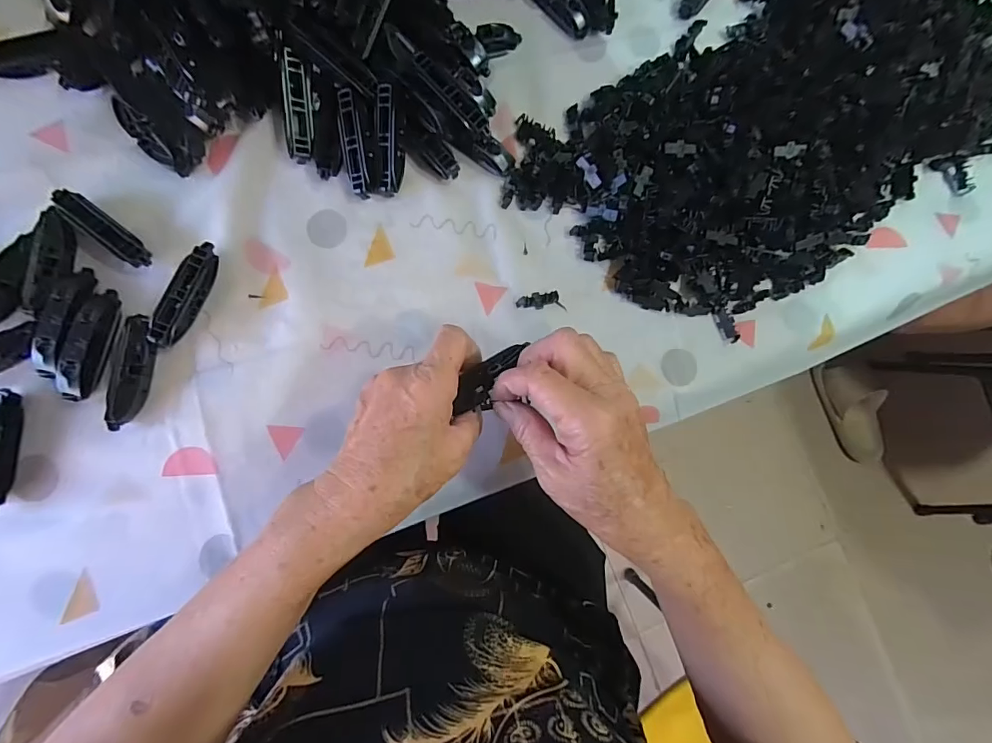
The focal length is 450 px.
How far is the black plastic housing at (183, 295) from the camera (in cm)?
33.4
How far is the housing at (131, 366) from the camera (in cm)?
32.4
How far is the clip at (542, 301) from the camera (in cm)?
36.5
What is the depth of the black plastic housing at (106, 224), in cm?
33.3
